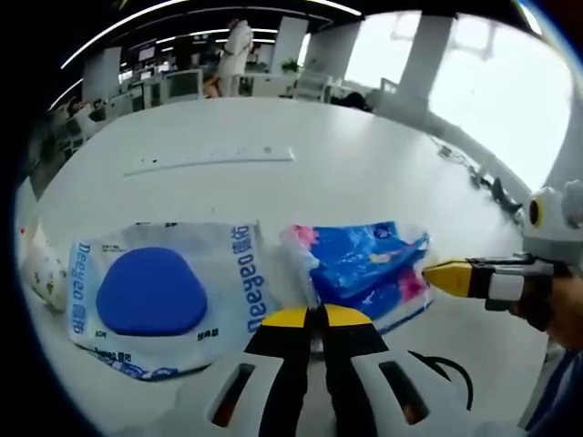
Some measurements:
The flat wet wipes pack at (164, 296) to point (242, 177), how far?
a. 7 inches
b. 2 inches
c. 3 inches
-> a
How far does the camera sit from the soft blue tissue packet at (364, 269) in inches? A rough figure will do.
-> 5 inches
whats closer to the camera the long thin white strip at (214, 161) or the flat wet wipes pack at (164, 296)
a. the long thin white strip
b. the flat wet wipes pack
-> b
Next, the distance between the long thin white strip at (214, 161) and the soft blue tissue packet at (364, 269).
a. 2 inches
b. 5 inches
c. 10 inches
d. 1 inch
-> c
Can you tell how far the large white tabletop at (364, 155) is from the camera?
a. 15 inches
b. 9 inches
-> a
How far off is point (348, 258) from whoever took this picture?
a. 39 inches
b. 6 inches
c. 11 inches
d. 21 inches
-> b
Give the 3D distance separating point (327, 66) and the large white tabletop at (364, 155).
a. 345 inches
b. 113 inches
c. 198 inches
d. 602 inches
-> c
